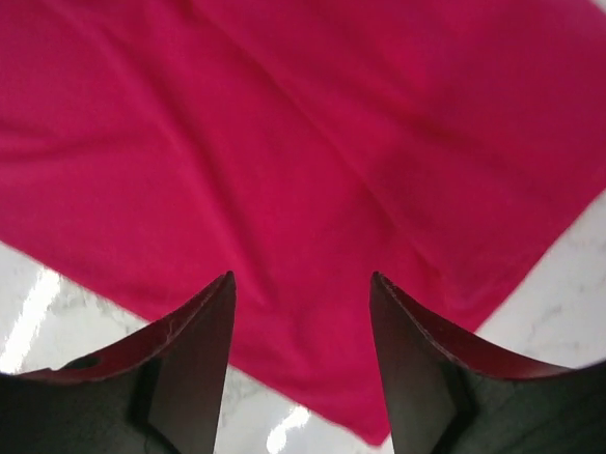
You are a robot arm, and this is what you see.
Q: Tell me the distance between the surface at 55,145 and the surface at 288,374.
A: 20 cm
Q: Distance of the surface at 543,225 from the lens?
A: 22 cm
Q: Report the depth value at the surface at 55,145.
A: 23 cm
Q: Where along the depth axis is the surface at 288,374, counting from the camera?
A: 28 cm
